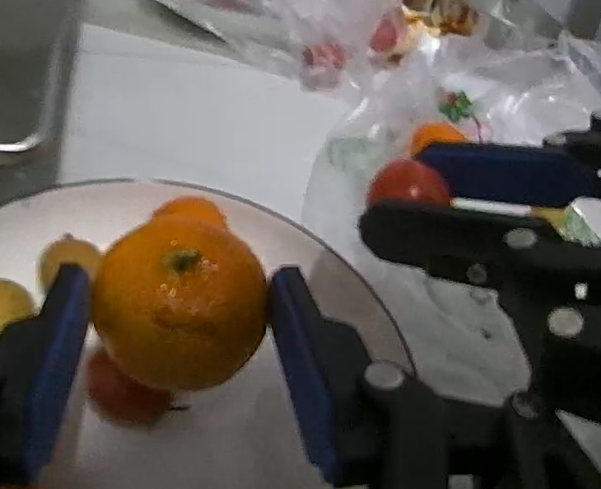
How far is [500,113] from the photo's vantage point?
349 millimetres

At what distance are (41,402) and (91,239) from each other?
4.73 inches

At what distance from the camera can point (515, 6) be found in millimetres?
467

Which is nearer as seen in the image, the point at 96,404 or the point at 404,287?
the point at 96,404

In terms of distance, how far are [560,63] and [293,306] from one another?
1.074 ft

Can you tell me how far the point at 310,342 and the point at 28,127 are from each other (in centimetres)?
12.4

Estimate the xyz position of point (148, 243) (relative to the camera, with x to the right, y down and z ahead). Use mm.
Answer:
(-34, 0, 110)

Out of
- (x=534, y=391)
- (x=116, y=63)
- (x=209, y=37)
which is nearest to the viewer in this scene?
(x=534, y=391)

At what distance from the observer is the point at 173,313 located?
10.3cm

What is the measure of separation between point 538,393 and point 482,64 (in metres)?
0.30

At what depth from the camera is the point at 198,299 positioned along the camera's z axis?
0.10 meters

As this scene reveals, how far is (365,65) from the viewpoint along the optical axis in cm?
37.2

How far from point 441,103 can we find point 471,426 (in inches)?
10.84

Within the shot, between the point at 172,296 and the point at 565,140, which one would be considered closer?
the point at 172,296

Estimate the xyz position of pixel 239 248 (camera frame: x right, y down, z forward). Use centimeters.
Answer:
(-1.4, 0.1, 11.8)

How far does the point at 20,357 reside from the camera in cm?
7.8

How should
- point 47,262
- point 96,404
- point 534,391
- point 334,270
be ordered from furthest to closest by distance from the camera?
point 334,270, point 47,262, point 96,404, point 534,391

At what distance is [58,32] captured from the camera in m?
0.18

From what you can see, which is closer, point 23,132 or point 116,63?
point 23,132

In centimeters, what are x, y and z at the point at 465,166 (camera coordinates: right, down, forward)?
(5.3, -2.2, 15.3)

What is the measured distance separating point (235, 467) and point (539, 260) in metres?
0.11

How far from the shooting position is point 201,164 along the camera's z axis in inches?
10.45

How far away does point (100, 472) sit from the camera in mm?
137
